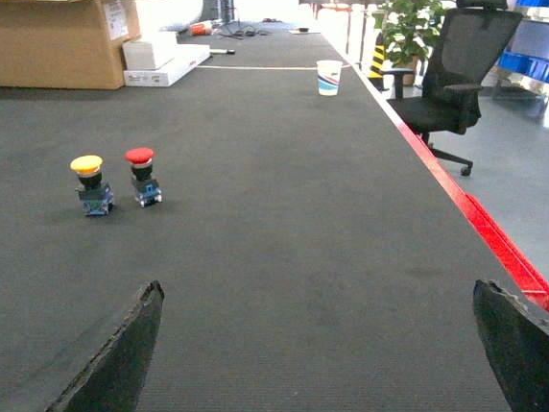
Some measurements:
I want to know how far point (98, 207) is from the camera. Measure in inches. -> Close to 21.3in.
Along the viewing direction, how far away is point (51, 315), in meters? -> The depth is 0.387m.
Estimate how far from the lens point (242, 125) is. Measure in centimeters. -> The depth is 90.0cm.
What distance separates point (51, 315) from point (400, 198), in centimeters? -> About 49.0cm apart.
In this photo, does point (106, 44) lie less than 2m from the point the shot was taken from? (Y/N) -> Y
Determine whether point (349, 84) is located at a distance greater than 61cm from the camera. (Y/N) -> Y
